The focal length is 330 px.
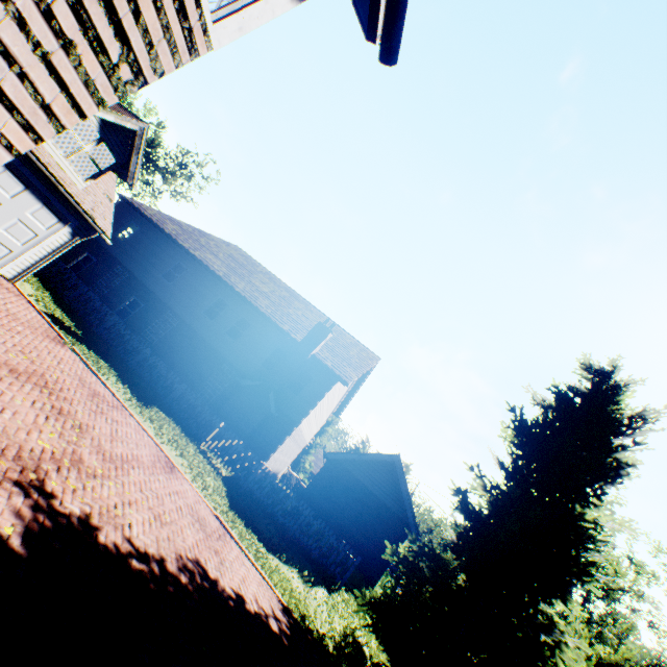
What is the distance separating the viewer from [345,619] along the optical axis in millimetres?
11773

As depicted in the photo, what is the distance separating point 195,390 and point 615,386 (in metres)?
19.3

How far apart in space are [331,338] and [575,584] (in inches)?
658

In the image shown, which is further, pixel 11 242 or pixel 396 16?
pixel 11 242

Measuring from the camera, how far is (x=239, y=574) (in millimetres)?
8125

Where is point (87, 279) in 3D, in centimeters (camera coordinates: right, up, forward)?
(-1564, 340, 2116)

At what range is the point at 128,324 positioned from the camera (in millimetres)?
20016

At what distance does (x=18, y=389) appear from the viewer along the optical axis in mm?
6344

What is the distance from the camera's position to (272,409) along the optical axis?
17594mm

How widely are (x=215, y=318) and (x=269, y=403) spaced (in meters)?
6.79

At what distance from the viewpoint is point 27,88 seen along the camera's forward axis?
2.35 meters

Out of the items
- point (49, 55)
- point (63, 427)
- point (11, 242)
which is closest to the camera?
point (49, 55)

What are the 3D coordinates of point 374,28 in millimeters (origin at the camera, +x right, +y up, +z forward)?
(499, 3692, 4039)

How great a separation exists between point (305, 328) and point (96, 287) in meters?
13.4

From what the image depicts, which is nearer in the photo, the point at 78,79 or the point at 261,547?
the point at 78,79

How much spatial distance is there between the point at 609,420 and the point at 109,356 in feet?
63.7

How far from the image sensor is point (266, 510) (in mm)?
14258

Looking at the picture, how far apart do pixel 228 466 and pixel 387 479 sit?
26.0 ft

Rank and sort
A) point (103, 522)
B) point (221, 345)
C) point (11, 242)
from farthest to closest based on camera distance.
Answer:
point (221, 345)
point (11, 242)
point (103, 522)

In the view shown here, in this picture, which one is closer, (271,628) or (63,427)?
(63,427)

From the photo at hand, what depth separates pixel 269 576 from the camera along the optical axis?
32.6ft

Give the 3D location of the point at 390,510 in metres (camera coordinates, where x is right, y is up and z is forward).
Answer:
(2.81, -8.74, 16.50)

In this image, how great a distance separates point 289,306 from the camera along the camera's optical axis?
77.0 feet
